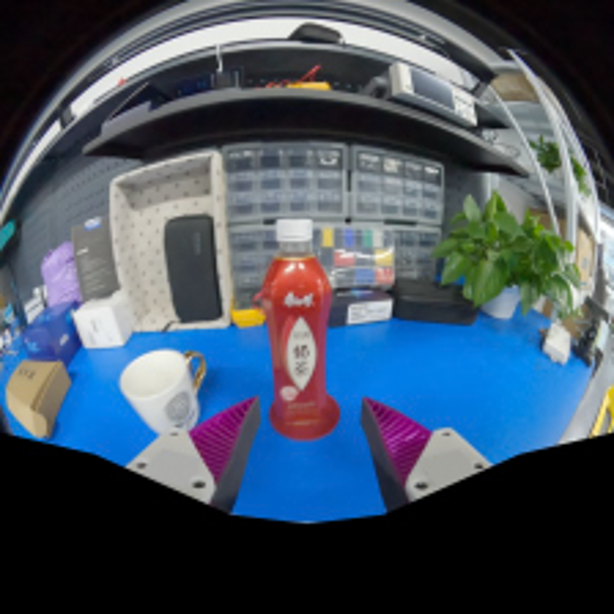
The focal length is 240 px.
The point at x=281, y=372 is 0.076 metres above the work surface.
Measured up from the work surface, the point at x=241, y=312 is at 0.033 metres.
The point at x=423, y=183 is 0.310 metres above the work surface.
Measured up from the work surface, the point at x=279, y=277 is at 0.175 metres.
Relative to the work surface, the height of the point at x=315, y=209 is 0.220 metres.
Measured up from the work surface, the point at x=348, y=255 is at 0.125 metres.
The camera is 0.240 metres above the work surface.
